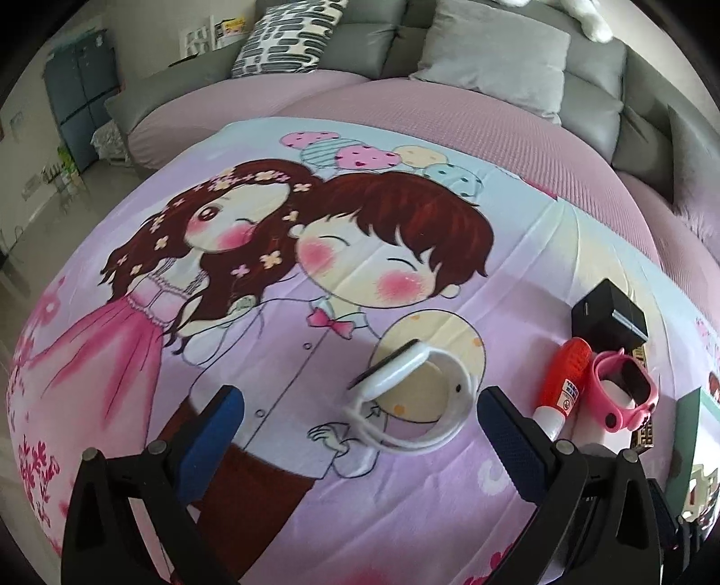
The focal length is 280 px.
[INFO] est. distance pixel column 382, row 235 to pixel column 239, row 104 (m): 0.604
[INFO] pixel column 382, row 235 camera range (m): 0.183
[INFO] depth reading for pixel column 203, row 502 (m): 0.096
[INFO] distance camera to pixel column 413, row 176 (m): 0.226
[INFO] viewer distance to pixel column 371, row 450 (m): 0.117
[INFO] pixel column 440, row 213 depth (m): 0.198
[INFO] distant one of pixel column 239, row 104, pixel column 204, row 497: pixel column 239, row 104
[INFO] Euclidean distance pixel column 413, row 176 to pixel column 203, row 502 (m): 0.282
